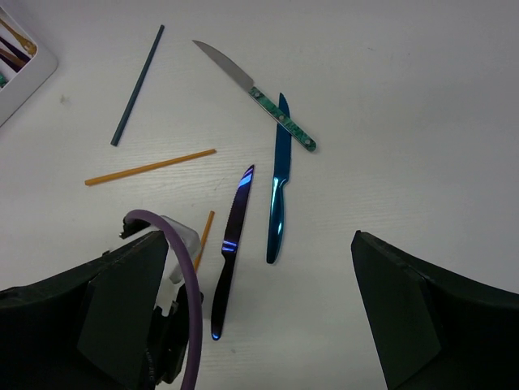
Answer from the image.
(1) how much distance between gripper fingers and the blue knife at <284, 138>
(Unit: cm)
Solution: 26.8 centimeters
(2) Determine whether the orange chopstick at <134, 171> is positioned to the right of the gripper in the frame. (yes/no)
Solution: no
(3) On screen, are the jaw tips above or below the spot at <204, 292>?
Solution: above
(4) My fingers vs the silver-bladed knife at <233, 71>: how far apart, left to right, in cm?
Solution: left: 3.4 centimeters
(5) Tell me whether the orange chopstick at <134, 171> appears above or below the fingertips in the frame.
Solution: above
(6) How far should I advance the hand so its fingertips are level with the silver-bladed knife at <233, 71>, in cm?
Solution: 32.0 centimeters
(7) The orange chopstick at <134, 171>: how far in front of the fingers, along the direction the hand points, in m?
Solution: 0.220 meters
